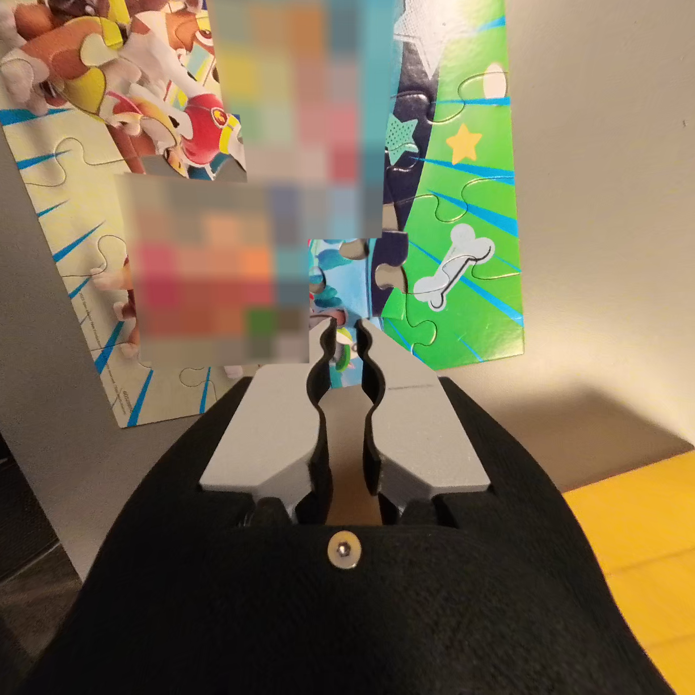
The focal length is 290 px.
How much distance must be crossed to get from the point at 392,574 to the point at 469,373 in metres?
0.131

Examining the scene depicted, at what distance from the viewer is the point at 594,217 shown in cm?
14.4

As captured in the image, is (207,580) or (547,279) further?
(547,279)

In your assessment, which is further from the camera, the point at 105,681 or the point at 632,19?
the point at 632,19

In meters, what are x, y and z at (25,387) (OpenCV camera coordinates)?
(-0.182, 0.023, 0.165)

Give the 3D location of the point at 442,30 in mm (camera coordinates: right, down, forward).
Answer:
(42, -138, 127)

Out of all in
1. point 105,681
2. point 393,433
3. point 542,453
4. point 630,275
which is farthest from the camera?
point 542,453

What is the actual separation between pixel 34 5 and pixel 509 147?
0.718ft

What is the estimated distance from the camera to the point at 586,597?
4.8 centimetres

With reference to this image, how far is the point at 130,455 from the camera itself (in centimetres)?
17.4

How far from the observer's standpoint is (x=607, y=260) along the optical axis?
0.148m

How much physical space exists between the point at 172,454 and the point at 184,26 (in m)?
0.179

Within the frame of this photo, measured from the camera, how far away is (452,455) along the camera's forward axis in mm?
71

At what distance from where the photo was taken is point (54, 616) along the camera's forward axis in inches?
42.53

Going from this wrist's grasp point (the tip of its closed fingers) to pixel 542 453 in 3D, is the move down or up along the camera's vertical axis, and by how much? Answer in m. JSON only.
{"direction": "down", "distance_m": 0.076}

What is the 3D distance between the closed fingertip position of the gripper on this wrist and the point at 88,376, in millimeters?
148

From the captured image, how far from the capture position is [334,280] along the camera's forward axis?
151 millimetres

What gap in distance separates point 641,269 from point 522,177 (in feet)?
0.258

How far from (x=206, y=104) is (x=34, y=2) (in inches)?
3.17

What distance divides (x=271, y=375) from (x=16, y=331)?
167 millimetres

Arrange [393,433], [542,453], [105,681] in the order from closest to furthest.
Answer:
[105,681]
[393,433]
[542,453]

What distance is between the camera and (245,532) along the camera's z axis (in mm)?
52

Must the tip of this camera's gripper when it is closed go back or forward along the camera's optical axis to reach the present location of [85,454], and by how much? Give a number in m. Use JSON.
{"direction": "forward", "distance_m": 0.020}

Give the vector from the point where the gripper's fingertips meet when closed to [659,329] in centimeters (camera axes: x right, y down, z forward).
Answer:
(16.6, 0.4, 0.2)

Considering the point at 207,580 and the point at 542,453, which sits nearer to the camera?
the point at 207,580

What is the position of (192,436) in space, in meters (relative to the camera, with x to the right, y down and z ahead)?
(-0.040, 0.023, 0.076)

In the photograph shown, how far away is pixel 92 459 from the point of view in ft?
0.571
